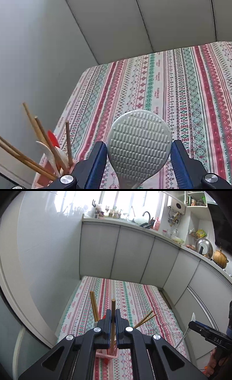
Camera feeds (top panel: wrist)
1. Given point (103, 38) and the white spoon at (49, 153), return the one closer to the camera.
white spoon at (49, 153)
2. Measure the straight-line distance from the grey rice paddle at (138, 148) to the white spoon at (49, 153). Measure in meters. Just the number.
0.231
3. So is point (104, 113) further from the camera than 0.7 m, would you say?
no
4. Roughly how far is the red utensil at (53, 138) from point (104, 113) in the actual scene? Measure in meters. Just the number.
0.217
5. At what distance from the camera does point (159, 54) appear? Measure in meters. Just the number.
0.610
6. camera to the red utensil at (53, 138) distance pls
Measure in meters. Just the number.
0.304
